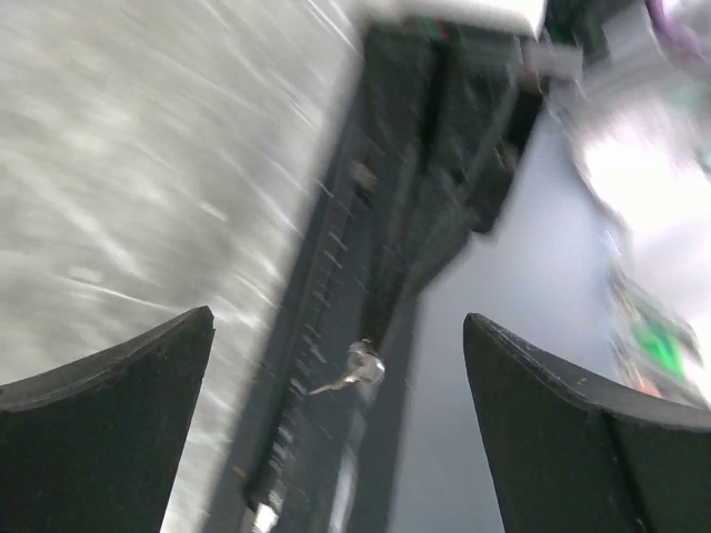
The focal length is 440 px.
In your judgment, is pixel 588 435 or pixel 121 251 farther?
pixel 121 251

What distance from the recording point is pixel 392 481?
0.384 meters

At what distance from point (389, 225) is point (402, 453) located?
29.3 centimetres

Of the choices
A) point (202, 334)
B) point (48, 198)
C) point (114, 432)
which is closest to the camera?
point (114, 432)

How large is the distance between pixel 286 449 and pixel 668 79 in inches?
28.47

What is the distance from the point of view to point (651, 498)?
0.058m

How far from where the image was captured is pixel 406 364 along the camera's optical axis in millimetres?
427

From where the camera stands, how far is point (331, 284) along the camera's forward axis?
405 millimetres

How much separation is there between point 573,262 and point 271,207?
503 millimetres

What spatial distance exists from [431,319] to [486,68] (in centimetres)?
34.8

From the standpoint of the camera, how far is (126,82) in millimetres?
346

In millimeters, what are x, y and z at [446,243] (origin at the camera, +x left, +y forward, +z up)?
(-39, 184, 11)

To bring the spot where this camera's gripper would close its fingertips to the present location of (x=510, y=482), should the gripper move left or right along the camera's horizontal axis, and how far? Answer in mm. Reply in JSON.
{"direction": "right", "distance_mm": 43}

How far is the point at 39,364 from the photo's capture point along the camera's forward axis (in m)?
0.268

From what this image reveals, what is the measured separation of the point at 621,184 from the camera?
2.391 ft

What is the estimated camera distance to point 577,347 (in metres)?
0.616

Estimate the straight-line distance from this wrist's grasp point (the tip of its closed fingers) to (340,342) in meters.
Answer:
0.248

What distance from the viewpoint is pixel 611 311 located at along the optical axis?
700mm

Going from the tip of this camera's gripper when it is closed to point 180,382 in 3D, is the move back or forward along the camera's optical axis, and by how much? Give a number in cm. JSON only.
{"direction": "back", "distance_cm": 2.6}

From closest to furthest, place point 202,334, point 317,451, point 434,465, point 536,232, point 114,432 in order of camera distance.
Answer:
point 114,432 < point 202,334 < point 317,451 < point 434,465 < point 536,232

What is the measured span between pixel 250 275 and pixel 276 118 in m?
0.163

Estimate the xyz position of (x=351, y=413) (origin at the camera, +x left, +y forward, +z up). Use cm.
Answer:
(0.2, 37.9, -12.6)

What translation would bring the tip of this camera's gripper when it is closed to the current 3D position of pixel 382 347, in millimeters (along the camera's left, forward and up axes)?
(-18, 37, -15)

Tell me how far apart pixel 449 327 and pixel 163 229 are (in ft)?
0.992

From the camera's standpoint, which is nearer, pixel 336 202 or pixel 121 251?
pixel 121 251

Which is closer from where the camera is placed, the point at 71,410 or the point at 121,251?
the point at 71,410

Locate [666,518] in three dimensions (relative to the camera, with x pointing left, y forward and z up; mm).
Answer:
(-41, 57, -33)
